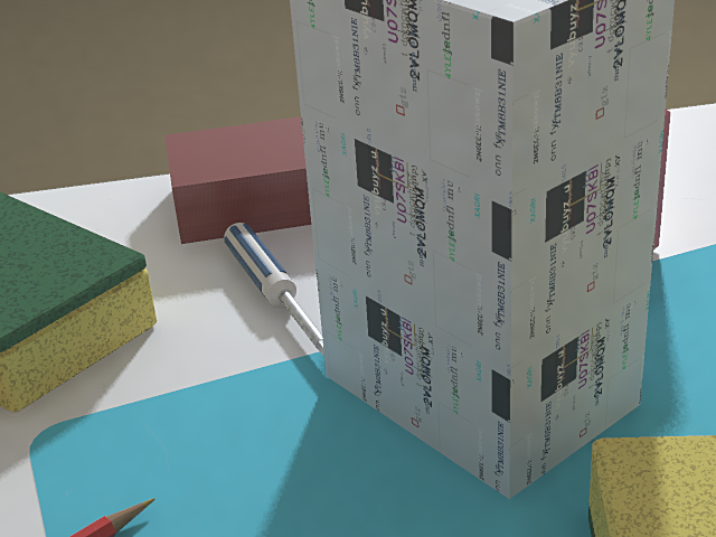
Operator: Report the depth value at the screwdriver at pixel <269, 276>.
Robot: ~49.1cm.
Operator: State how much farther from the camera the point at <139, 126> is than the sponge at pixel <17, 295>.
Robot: ~186.4cm.
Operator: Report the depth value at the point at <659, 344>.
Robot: ~45.5cm.
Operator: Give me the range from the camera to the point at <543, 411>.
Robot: ~37.9cm.
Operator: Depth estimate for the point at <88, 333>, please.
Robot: ~45.9cm.
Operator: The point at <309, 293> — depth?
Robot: ~50.2cm.
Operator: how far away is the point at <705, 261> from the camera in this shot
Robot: ~50.4cm.
